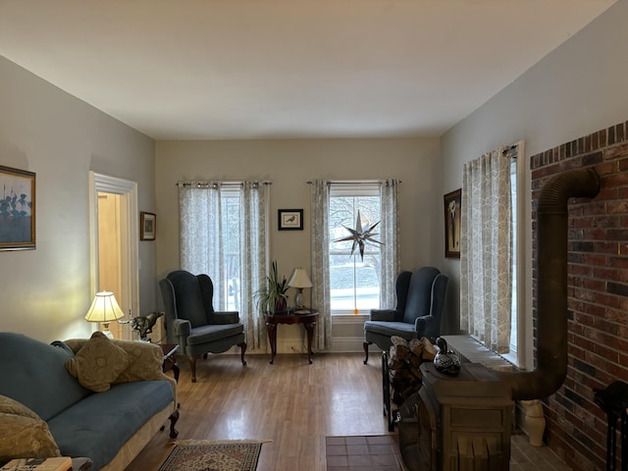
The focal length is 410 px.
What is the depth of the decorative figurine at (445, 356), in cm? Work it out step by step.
Endpoints: (436, 341), (459, 373)
True span: about 21.1 cm
Span in pixels = sqrt((459 - 436)^2 + (373 - 341)^2) = 39 px
Distance from the camera = focal length * true span / span in pixels = 410 * 21.1 / 39 = 221.8 cm
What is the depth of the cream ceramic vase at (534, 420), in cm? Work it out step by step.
Endpoints: (532, 400), (536, 446)
True span: about 31.1 cm
Span in pixels = sqrt((536 - 532)^2 + (446 - 400)^2) = 46 px
Distance from the camera = focal length * true span / span in pixels = 410 * 31.1 / 46 = 277.2 cm
